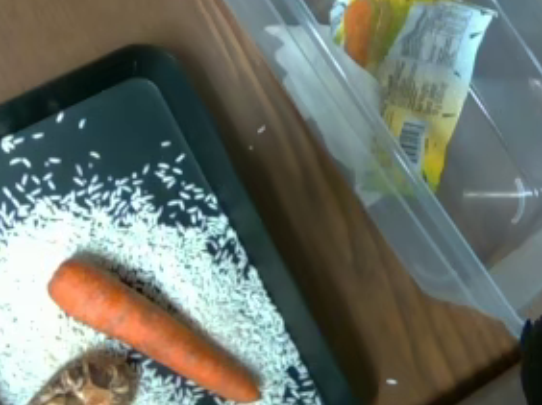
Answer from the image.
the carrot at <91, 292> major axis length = 132 mm
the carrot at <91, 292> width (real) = 24 mm
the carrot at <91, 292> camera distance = 332 mm
